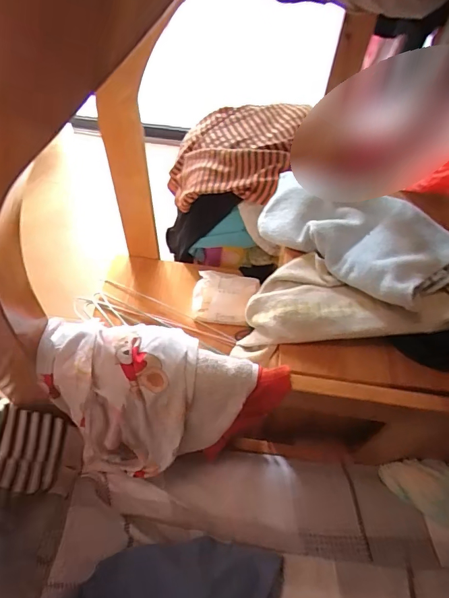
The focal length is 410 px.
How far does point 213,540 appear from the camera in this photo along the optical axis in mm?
563

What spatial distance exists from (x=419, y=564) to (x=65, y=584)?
0.480m

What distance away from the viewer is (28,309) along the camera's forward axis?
502mm

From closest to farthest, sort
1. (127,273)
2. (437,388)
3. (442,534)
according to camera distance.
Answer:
(437,388), (442,534), (127,273)

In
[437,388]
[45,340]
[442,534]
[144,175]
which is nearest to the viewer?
[45,340]

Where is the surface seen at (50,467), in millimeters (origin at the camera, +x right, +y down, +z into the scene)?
(-235, 227, 556)

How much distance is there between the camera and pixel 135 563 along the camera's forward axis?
21.20 inches

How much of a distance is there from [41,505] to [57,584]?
99 mm

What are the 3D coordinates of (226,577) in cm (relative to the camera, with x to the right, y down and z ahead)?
(0.3, 36.4, 53.9)

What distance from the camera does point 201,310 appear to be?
0.856m

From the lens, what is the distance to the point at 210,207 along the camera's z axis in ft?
2.921

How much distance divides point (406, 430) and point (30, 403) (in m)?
0.537

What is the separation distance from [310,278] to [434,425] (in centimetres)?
25.1

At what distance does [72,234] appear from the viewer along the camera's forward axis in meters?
1.415

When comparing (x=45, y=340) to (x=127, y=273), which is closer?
(x=45, y=340)

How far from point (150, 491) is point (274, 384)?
0.277m

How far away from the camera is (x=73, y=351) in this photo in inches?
18.67

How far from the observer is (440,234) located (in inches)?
23.87

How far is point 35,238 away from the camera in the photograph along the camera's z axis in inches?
53.79

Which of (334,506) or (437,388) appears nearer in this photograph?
(437,388)

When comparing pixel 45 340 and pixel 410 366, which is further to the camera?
pixel 410 366

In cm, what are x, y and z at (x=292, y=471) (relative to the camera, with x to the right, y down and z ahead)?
(10.7, 27.2, 65.3)

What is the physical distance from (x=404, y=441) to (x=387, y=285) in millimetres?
245
